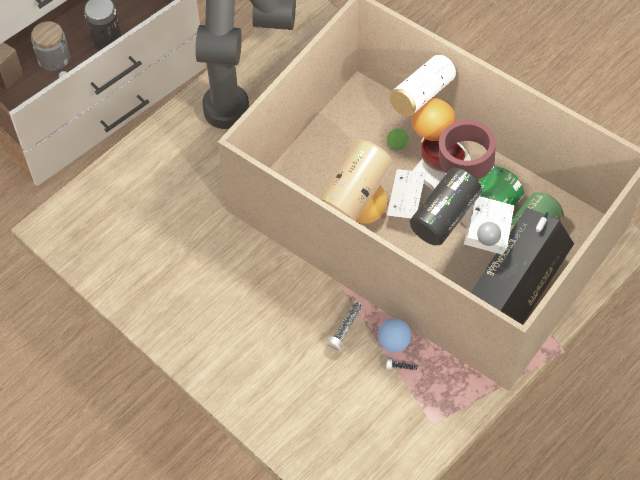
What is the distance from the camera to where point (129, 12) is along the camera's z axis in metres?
3.467

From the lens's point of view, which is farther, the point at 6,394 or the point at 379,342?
the point at 6,394

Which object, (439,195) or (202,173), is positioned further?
(202,173)

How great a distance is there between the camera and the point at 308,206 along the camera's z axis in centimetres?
223.2

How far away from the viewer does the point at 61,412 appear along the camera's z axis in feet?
10.161

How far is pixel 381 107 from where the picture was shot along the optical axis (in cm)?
256.4

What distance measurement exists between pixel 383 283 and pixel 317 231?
0.460 ft

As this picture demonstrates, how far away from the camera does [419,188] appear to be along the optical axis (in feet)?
7.846

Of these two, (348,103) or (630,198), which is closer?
(630,198)

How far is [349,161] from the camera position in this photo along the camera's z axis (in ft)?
7.599

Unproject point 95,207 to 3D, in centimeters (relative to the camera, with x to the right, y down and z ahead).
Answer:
(-40.5, -5.9, 246.3)

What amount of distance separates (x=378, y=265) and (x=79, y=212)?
22.94 inches

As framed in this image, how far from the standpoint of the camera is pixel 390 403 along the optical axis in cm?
226.5

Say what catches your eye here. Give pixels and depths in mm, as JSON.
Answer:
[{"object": "bolt", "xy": [343, 329], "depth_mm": 2310}]

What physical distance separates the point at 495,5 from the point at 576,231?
1400 millimetres

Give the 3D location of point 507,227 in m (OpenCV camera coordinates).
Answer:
(0.311, -0.021, 2.261)

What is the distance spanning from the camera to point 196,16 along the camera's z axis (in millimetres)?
3387

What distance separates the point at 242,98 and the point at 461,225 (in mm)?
474
